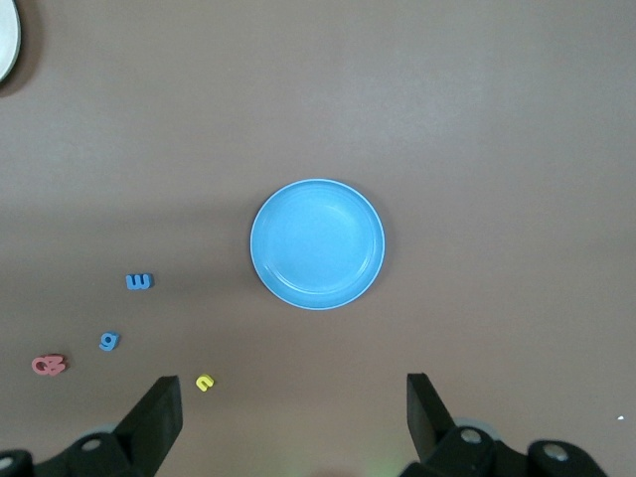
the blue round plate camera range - 584 millimetres
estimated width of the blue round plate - 199 millimetres
